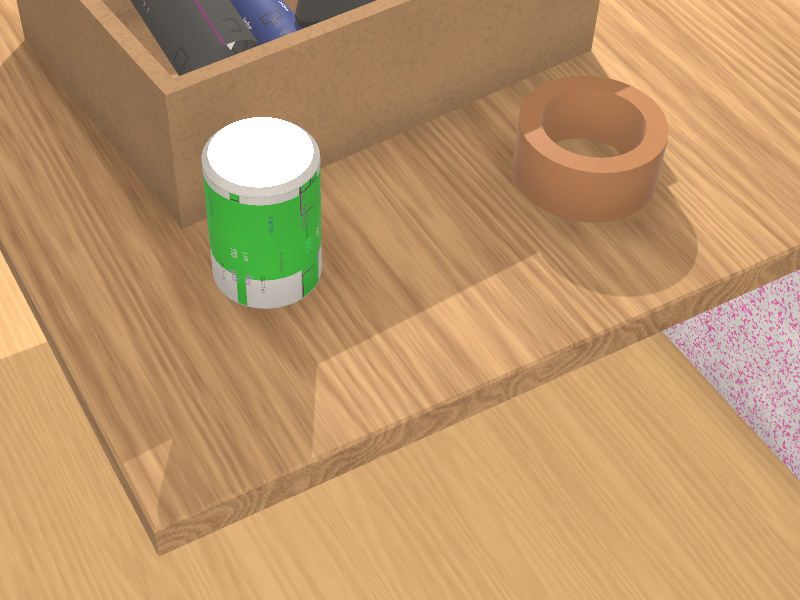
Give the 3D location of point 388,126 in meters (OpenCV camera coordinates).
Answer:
(-0.009, -0.130, 1.004)

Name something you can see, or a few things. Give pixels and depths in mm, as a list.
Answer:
- can (263,211): 822 mm

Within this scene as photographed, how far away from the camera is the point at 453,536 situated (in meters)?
1.52

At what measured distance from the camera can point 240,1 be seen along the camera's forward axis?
1006mm

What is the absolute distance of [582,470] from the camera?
1.58m

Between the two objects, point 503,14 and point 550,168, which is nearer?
point 550,168

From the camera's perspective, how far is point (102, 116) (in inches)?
38.92

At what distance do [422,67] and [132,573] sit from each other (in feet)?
2.45

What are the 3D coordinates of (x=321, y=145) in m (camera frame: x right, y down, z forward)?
(-0.057, -0.112, 0.973)

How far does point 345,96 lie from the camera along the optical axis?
95.5 centimetres

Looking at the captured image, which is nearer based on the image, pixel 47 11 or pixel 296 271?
pixel 296 271

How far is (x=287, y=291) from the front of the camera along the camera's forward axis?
0.88 meters

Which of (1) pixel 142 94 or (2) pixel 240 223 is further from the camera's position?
(1) pixel 142 94

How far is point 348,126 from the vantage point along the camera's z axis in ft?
3.21

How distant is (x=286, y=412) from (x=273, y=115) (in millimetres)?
217

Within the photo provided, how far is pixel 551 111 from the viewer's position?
987 millimetres

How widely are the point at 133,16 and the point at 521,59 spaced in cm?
32.2

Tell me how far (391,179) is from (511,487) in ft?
2.20
